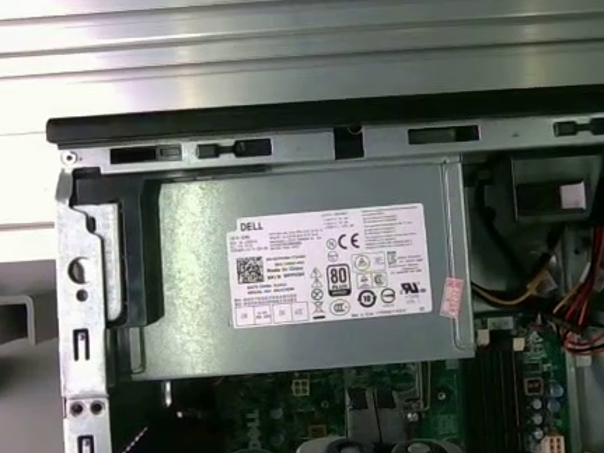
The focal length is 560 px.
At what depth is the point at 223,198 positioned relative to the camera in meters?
0.218

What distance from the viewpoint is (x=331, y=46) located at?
377 mm

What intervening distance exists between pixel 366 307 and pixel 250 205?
60 millimetres

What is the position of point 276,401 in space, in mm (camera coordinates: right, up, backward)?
(-15, -110, -356)

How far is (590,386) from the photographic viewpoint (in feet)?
1.183

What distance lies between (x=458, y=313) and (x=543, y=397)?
179mm

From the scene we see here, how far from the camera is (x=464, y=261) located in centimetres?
21.4

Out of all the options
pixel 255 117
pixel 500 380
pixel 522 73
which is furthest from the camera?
pixel 522 73

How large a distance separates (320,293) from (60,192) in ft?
0.340

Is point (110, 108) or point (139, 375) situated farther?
point (110, 108)

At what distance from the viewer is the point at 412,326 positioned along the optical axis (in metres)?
0.215

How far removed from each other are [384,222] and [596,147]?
0.088m

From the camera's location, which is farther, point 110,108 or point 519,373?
point 110,108

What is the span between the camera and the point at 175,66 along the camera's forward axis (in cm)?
38.2

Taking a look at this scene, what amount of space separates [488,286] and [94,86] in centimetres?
29.9

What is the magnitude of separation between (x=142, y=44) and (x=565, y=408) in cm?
37.3

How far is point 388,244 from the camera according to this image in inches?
8.48

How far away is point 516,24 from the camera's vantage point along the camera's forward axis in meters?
0.370

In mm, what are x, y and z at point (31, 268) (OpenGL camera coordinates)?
(-181, -28, -382)

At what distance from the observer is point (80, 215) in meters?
0.207

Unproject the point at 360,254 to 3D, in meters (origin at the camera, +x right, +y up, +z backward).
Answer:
(0.023, -0.011, -0.216)

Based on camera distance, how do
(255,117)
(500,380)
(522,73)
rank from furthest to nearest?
(522,73)
(500,380)
(255,117)

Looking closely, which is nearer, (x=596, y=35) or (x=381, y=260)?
(x=381, y=260)
